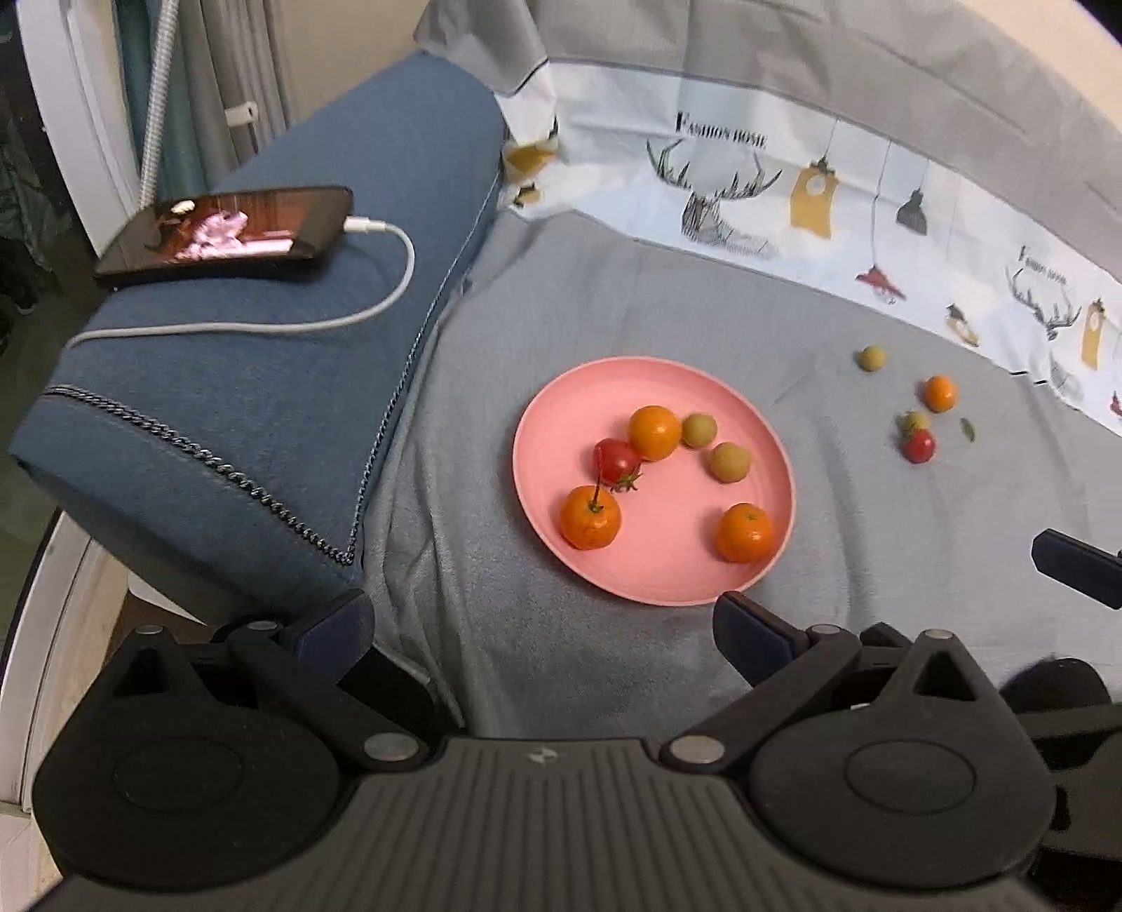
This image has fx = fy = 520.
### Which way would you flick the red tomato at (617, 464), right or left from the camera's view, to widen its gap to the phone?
right

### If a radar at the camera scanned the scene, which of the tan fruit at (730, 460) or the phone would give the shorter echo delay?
the phone

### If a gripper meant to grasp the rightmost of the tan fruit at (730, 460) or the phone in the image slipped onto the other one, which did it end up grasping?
the phone

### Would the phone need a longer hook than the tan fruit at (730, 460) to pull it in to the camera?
no

